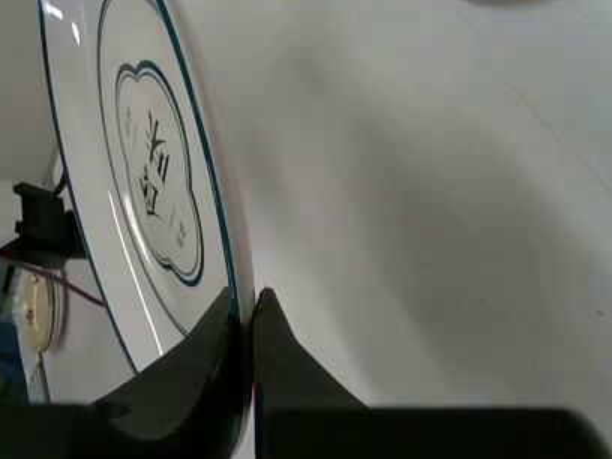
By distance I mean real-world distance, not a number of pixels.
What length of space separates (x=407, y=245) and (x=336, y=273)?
6.9 cm

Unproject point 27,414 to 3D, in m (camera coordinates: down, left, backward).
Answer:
(0.011, 0.016, -0.033)

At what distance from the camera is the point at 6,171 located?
100.2cm

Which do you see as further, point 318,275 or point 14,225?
point 14,225

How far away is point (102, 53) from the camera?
8.18 inches

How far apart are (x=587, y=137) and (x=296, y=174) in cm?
22.6

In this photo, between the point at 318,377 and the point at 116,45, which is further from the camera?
the point at 116,45

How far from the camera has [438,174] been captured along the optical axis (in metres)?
0.350

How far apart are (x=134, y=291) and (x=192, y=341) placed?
15.2 centimetres

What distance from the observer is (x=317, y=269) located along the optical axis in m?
0.435

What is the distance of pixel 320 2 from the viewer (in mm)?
444

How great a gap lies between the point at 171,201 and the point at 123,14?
64mm

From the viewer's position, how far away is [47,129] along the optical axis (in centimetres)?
97.2

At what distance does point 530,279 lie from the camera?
30.2 cm

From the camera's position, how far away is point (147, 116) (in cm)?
20.0

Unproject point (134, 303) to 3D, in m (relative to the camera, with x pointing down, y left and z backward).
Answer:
(0.032, 0.073, -0.246)

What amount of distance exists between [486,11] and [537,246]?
133mm

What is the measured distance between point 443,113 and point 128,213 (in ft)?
0.649

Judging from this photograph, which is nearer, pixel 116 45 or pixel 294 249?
pixel 116 45

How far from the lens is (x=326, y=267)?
427 mm

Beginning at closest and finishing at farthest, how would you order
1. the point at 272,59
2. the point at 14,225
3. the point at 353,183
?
the point at 353,183
the point at 272,59
the point at 14,225

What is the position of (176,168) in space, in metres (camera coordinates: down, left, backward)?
(-0.020, 0.044, -0.195)

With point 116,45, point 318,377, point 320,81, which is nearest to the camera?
point 318,377
